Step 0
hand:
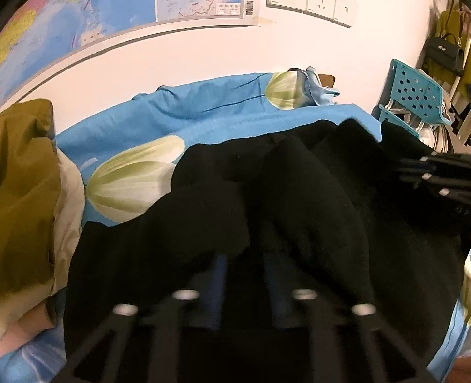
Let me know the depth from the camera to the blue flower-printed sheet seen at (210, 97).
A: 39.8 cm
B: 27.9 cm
B
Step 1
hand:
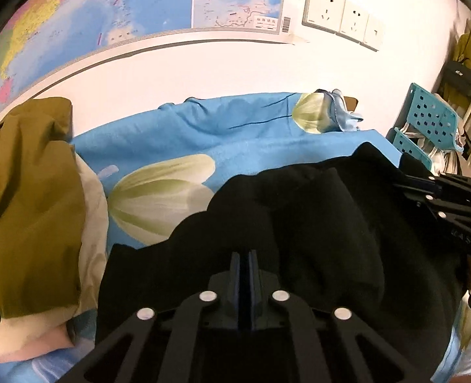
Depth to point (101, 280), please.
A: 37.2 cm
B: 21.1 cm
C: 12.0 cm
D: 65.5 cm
C
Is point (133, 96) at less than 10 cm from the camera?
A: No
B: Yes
A
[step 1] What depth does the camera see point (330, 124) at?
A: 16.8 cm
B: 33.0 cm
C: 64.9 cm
B
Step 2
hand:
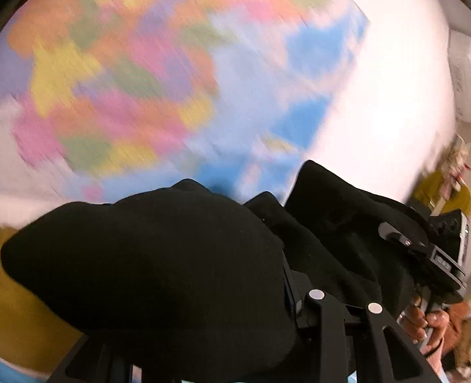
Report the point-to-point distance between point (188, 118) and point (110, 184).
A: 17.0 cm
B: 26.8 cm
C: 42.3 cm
A
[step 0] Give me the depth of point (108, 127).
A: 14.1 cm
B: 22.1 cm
B
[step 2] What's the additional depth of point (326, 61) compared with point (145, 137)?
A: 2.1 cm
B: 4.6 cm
B
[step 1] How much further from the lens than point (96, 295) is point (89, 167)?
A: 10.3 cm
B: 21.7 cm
A
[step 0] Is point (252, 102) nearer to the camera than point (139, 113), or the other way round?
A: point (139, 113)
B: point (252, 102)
A
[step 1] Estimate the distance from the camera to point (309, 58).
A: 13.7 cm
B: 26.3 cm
B
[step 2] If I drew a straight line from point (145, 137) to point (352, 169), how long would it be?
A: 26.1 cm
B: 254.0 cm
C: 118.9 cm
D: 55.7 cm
D
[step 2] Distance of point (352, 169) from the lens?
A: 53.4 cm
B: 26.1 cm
A
